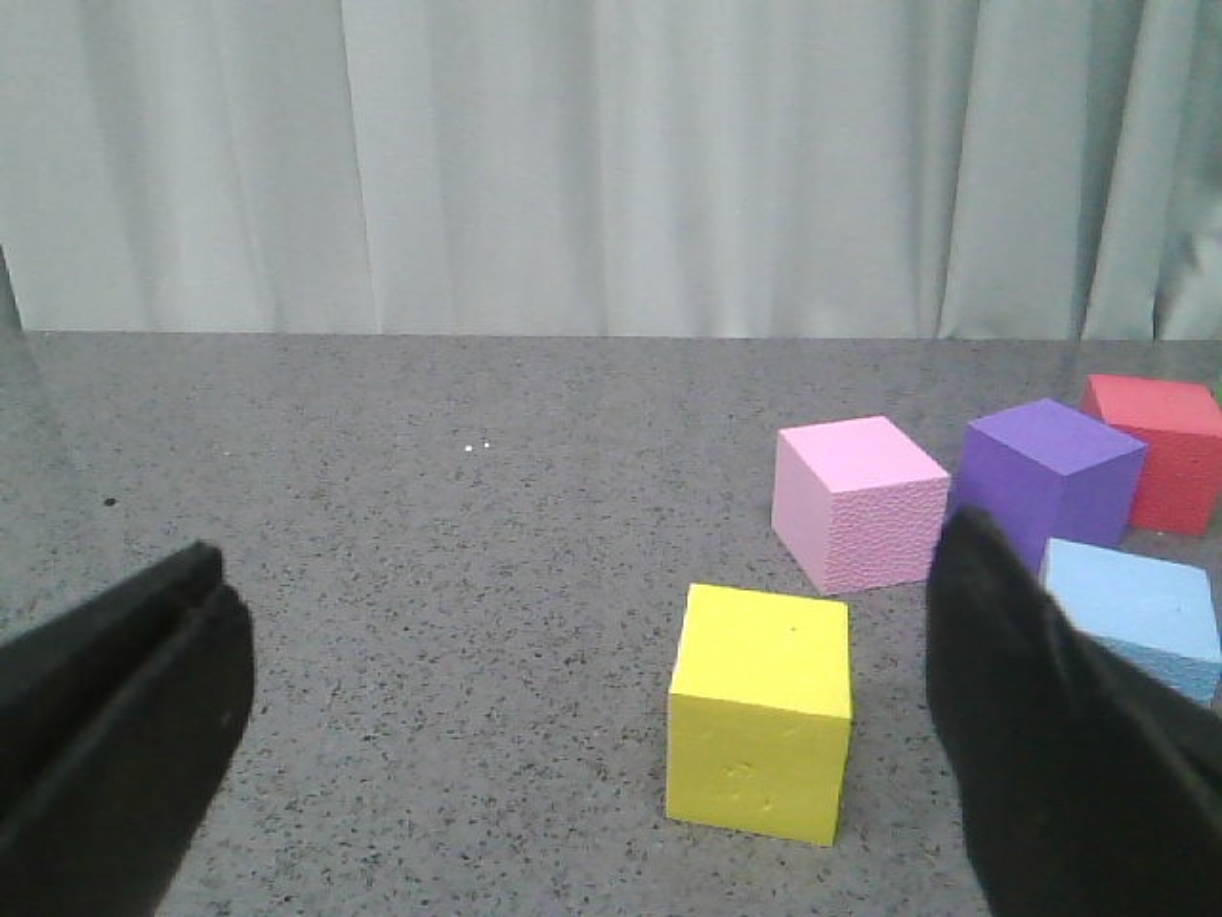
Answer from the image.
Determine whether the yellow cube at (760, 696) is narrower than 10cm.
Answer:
Yes.
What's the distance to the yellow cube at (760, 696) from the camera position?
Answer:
Approx. 31.5cm.
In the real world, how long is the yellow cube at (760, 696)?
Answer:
Approx. 8.4cm.
